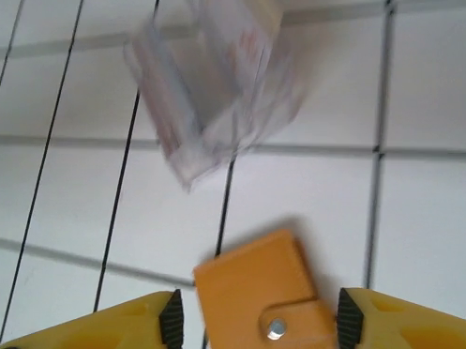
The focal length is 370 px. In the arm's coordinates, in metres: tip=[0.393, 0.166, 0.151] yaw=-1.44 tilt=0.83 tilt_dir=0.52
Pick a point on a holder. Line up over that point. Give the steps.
Holder: at (262, 305)
Going straight down, the gripper lands at: (351, 293)
Error right in the image ≈ -0.050 m
Error up in the image ≈ -0.006 m
Image right, in the arm's axes = (cos(yaw), sin(yaw)) = (cos(-1.44), sin(-1.44)) = (0.130, -0.991)
Image up, in the arm's axes = (-sin(yaw), cos(yaw)) = (0.991, 0.130)
Move = error right * image right + error up * image up = -0.050 * (0.130, -0.991) + (-0.006) * (0.991, 0.130) = (-0.012, 0.049) m
New position = tip + move = (0.393, 0.166) + (-0.012, 0.049) = (0.381, 0.215) m
Distance to move = sqrt((-0.012)^2 + 0.049^2) = 0.050 m
Lined up before moving (within 0.02 m)? 0.050 >= 0.02, so no
